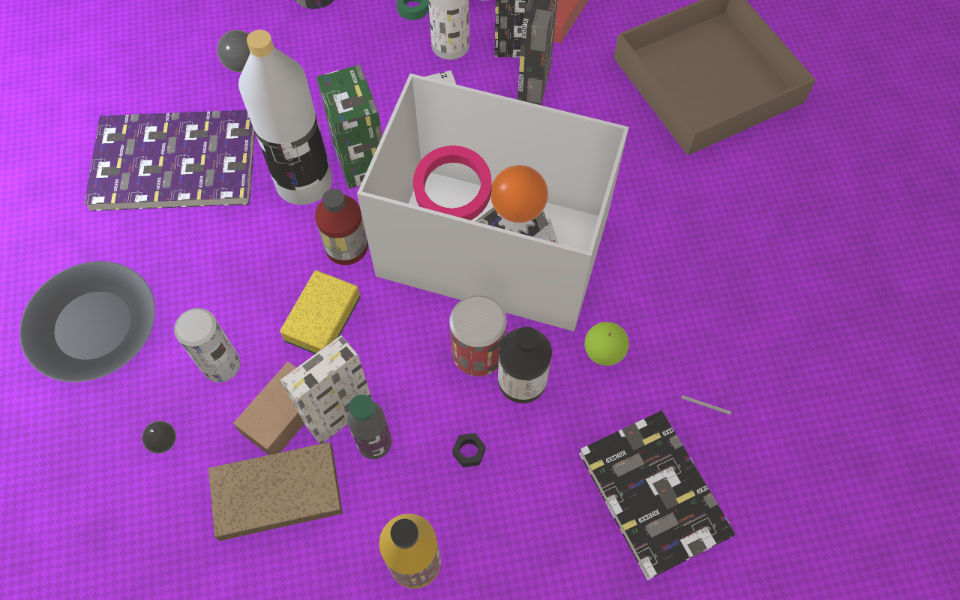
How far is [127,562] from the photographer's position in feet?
3.695

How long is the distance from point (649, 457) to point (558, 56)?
700 mm

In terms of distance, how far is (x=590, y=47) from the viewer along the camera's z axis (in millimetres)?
1499

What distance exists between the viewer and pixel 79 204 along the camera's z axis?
4.472 feet

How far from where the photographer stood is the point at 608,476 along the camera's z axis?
3.777 feet

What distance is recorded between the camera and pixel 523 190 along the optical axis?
45.80 inches

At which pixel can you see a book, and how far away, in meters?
[655,494], 1.141 meters

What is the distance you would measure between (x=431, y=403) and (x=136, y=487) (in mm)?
401

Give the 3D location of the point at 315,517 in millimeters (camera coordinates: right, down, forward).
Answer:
(-210, 277, 1137)

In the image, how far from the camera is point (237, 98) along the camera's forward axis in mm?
1453

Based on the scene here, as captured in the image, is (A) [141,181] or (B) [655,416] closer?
(B) [655,416]

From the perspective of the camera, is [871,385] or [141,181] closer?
[871,385]

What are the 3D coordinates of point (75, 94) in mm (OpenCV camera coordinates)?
(-661, -336, 1458)

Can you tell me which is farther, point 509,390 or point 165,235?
point 165,235

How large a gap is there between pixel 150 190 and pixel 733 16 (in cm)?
99.4

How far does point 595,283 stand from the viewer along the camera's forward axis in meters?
1.300

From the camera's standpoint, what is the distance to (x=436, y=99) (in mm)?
1219

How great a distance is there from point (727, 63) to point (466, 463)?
806 millimetres
